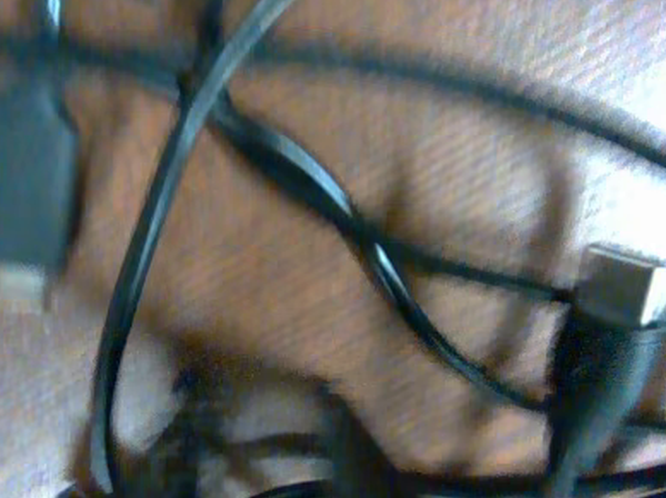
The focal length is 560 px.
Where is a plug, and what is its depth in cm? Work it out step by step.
Pixel: (606, 349)
Endpoints: (550, 379), (630, 408)
Apparent size = sqrt((630 - 550)^2 + (408 - 379)^2) = 85 px
Physical size ≈ 1.4 cm
Depth = focal length * physical size / apparent size = 560 * 1.4 / 85 = 9.2 cm
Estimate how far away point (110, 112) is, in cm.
8.3
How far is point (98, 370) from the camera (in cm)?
9.4
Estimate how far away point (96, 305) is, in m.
0.092
